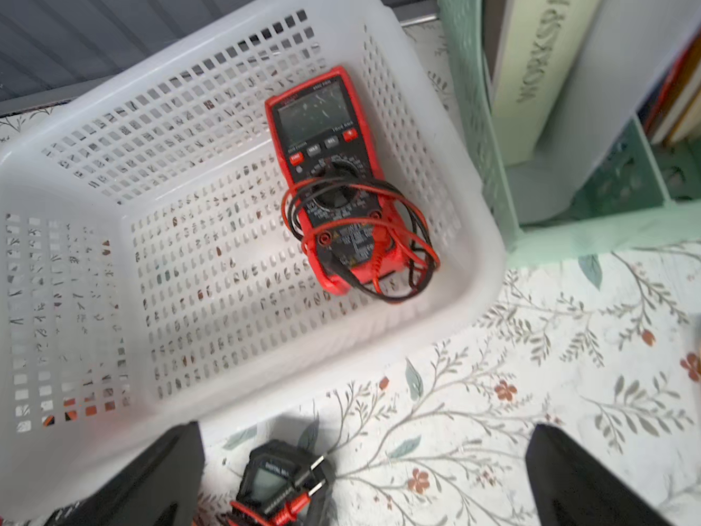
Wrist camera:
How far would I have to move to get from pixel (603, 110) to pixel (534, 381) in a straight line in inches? 7.2 inches.
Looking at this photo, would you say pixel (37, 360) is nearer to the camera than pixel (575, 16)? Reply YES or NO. NO.
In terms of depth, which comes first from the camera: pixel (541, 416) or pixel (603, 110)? Pixel (603, 110).
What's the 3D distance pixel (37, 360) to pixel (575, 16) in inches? 15.9 inches.
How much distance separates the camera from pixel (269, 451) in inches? 11.1 inches.
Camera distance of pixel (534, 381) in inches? 10.6 inches.
